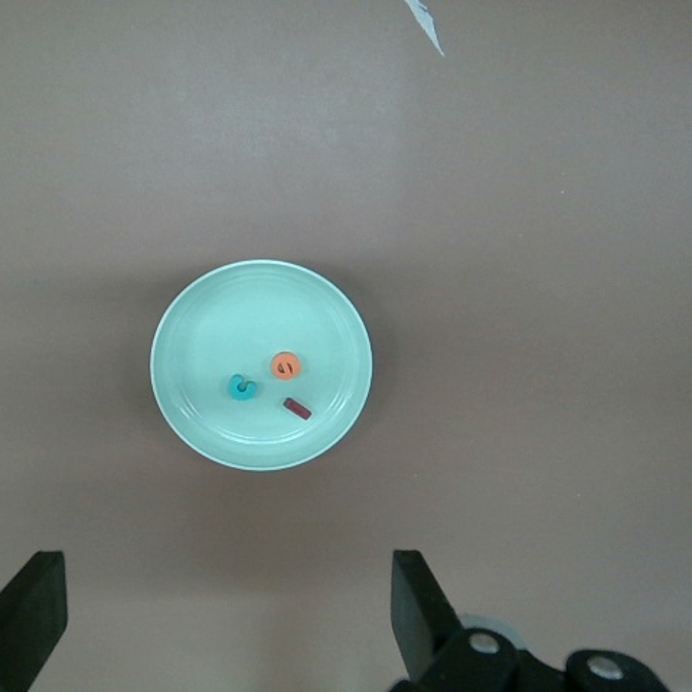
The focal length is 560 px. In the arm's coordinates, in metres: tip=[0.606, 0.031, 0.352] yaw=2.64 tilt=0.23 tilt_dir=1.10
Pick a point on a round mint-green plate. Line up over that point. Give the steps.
Round mint-green plate: pixel (242, 313)
Spot straight below the gripper: (249, 299)
Error right in the picture ≈ -0.007 m
Error up in the picture ≈ -0.013 m
Picture right, in the arm's axes = (cos(yaw), sin(yaw)) = (cos(2.64), sin(2.64)) = (-0.877, 0.481)
Picture up, in the arm's axes = (-sin(yaw), cos(yaw)) = (-0.481, -0.877)
Move = error right × picture right + error up × picture up = -0.007 × (-0.877, 0.481) + (-0.013) × (-0.481, -0.877) = (0.012, 0.008) m
New position = tip + move = (0.606, 0.031) + (0.012, 0.008) = (0.618, 0.039) m
Distance to move = √(0.012² + 0.008²) = 0.014 m
Already lined up (within 0.02 m)? 0.014 < 0.02, so yes
